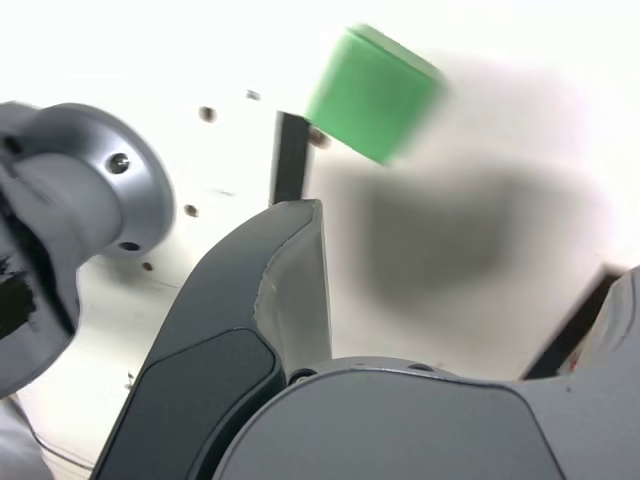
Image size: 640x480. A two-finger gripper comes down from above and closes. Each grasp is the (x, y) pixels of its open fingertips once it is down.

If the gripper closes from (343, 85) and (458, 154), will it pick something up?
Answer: No

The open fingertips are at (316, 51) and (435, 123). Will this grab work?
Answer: Yes

